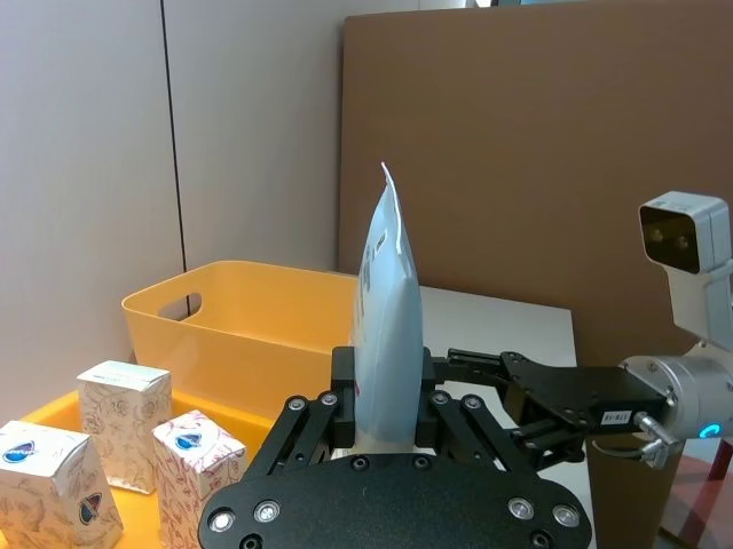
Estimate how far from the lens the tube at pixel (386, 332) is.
0.140 metres.
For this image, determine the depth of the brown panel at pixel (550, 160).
0.764 metres.
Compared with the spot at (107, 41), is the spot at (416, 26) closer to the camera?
No.
